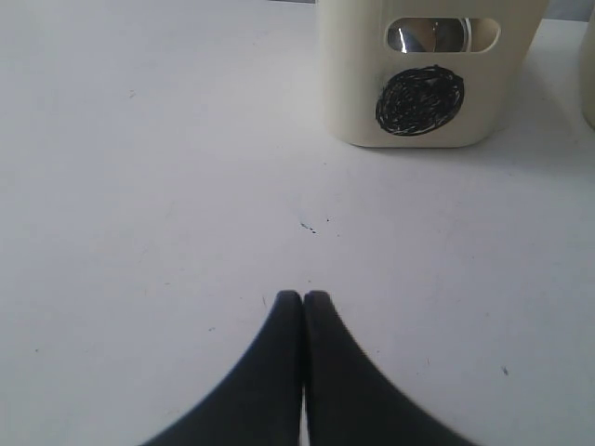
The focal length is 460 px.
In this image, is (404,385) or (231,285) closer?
(404,385)

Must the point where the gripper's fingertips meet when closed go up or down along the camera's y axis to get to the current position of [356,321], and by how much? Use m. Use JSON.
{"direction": "down", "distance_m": 0.033}

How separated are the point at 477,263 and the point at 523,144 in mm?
162

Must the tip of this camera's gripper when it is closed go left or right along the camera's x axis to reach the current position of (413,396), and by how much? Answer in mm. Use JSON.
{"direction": "right", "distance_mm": 54}

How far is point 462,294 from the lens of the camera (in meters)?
0.265

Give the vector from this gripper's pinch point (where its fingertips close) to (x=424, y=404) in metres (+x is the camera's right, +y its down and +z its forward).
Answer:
(0.058, 0.062, 0.094)

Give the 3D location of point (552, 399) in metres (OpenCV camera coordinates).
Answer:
(0.121, 0.093, 0.218)

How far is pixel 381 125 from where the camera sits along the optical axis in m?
0.342

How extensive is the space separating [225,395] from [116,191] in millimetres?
280

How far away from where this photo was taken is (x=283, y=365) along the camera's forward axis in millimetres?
81

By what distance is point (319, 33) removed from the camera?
323 mm

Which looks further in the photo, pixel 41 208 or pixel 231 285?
pixel 41 208

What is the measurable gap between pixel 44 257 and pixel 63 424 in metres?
0.108

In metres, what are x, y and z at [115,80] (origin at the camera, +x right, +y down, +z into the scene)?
(-0.177, -0.120, 0.453)

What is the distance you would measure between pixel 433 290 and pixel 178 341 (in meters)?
0.145

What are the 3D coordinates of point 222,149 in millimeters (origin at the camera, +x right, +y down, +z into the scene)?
(-59, -43, 370)

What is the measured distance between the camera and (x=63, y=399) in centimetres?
21.0

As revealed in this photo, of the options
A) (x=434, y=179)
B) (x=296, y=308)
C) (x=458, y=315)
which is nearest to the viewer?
(x=296, y=308)

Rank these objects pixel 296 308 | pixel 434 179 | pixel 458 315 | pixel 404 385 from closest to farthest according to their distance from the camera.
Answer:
1. pixel 296 308
2. pixel 404 385
3. pixel 458 315
4. pixel 434 179

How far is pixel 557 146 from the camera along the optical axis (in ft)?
1.288

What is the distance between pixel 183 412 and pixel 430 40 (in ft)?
0.972

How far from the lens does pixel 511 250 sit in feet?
0.964

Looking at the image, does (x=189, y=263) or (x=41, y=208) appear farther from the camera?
(x=41, y=208)

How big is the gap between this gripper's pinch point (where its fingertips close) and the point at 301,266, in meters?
0.157

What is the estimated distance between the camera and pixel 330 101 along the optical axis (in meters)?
0.352

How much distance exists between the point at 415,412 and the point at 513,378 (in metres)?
0.191

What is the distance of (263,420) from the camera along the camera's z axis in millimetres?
64
